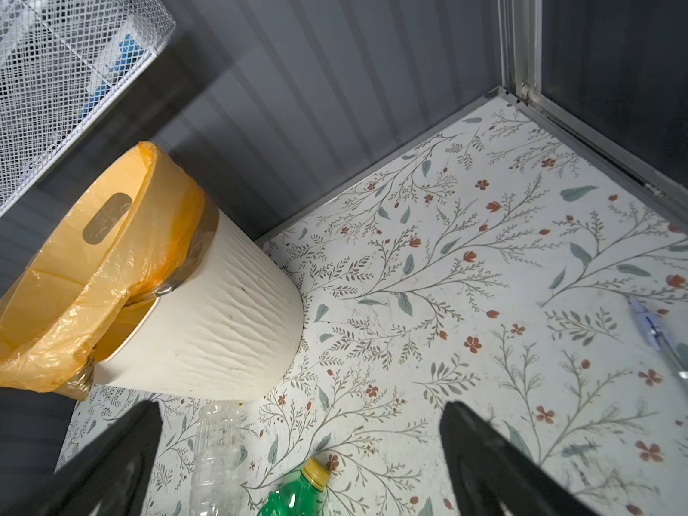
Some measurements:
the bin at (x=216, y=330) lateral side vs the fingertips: left
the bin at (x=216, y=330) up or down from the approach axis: down
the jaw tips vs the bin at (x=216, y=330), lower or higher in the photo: lower
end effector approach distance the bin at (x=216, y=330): 19.0 cm
